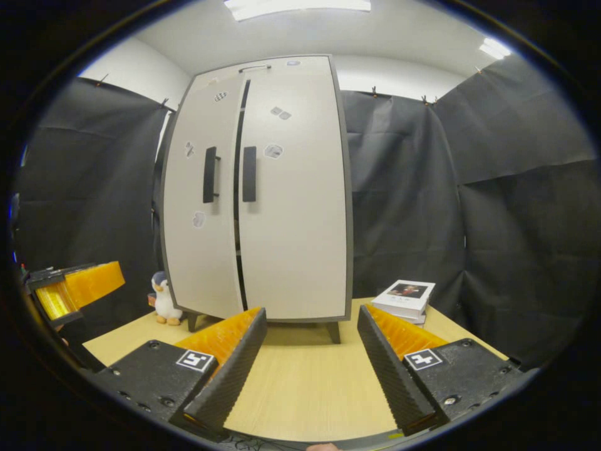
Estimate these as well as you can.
Question: What's the camera depth reading for the spot at <342, 345>? Give it in inches.
Answer: 17.7 inches

Question: I want to know how far the spot at <317, 252> is from the spot at <387, 202>. Give it in inches.
Answer: 27.5 inches

Question: What's the 3D distance the spot at <277, 263> to the spot at <342, 345>? Give it in inches.
Answer: 12.6 inches

